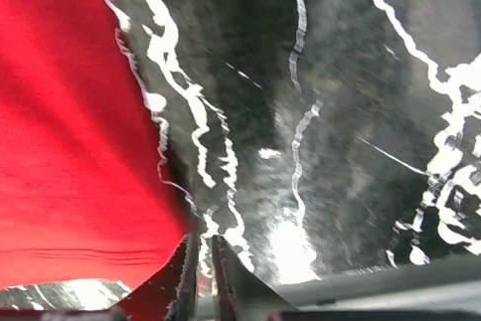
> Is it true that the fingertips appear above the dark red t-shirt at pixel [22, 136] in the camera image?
No.
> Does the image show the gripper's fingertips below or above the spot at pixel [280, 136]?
The gripper's fingertips appear below the spot at pixel [280, 136] in the image.
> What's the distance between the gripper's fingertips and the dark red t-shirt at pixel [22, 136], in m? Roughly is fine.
About 0.08 metres straight-line.
